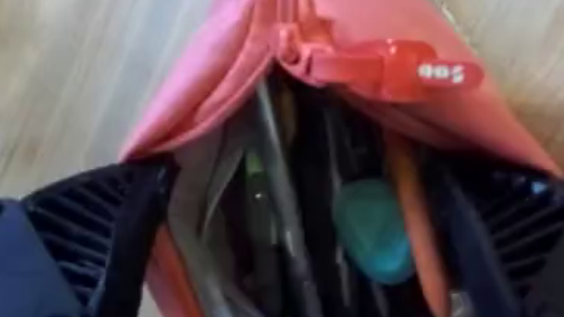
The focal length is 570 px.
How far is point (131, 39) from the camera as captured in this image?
26.9 centimetres

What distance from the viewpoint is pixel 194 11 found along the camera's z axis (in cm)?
25.8

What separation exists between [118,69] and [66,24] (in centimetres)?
3.6

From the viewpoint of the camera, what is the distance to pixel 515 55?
8.83 inches

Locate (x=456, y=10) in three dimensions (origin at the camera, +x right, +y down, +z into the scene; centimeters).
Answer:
(7.1, -6.1, 22.8)

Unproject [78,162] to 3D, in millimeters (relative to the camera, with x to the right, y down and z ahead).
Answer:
(-101, 2, 286)

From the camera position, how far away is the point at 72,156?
0.286 meters

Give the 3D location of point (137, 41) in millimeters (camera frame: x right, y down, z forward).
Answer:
(-68, -56, 268)

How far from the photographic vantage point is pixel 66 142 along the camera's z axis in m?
0.286

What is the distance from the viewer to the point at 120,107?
0.903 ft

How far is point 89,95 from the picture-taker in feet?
0.916

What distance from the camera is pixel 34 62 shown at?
28.5 centimetres

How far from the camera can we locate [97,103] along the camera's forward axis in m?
0.278
